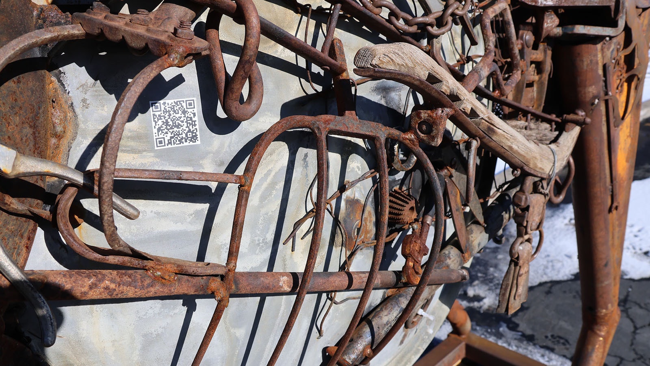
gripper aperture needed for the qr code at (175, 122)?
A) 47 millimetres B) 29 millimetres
A
